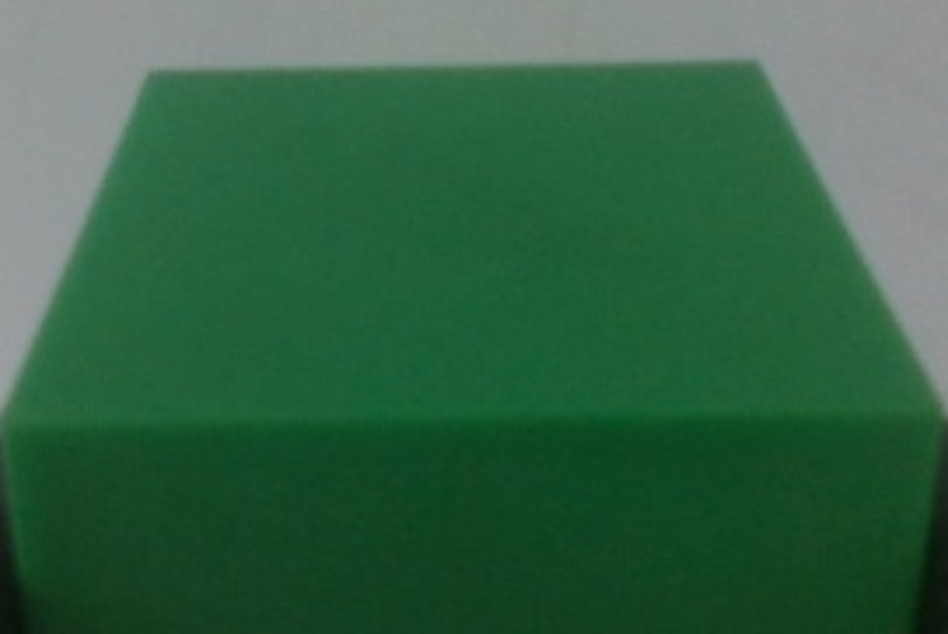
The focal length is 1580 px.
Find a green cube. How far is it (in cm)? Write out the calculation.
Position in the image: (470, 425)
Opposite edges: (12, 401), (935, 401)
Size in the image = 935 - 12 = 923 px
True size ≈ 5.8 cm
Depth = focal length * true size / size in the image = 1580 * 5.8 / 923 = 9.9 cm
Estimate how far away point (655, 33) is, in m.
0.190
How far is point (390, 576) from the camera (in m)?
0.094
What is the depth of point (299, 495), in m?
0.092
